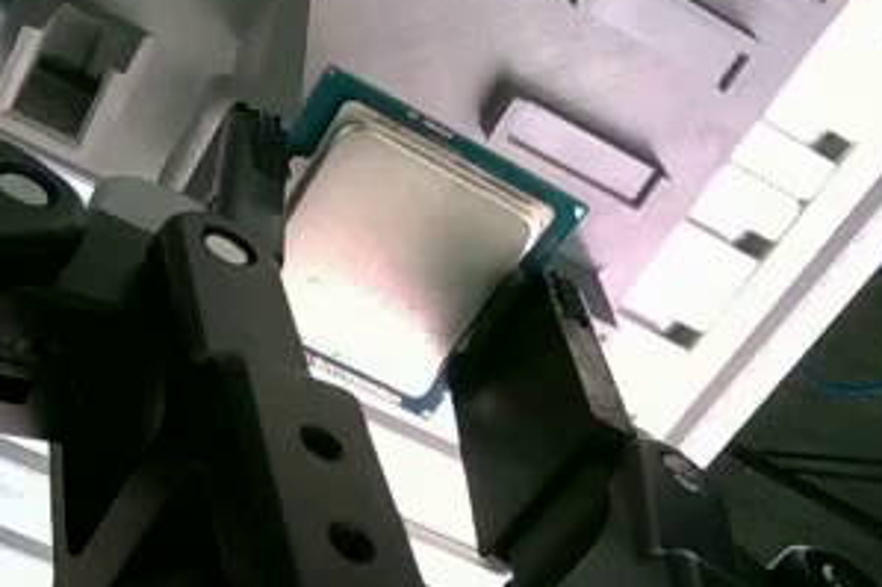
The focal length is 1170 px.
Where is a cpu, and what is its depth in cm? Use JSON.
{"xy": [423, 246], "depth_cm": 15.8}
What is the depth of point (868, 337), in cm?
138.2
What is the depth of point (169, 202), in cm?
12.8
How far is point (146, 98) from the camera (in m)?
0.36
